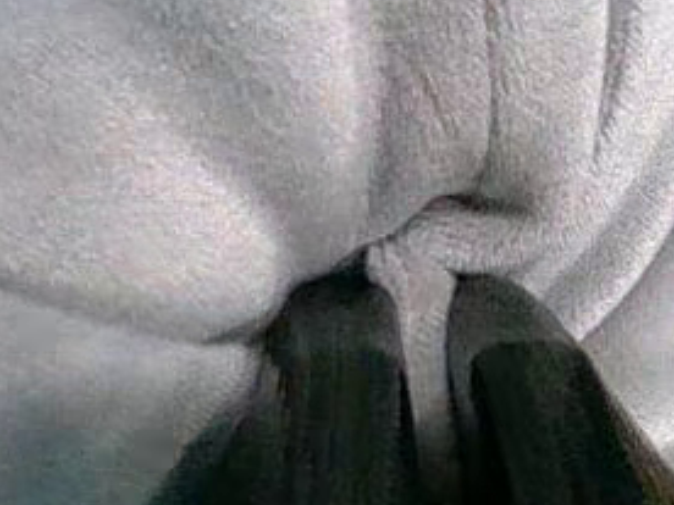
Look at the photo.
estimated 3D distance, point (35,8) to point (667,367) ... 9.3 centimetres
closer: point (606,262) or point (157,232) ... Point (157,232)
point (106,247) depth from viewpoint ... 7.6 centimetres
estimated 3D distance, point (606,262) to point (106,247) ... 5.8 centimetres
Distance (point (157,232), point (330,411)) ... 1.9 centimetres
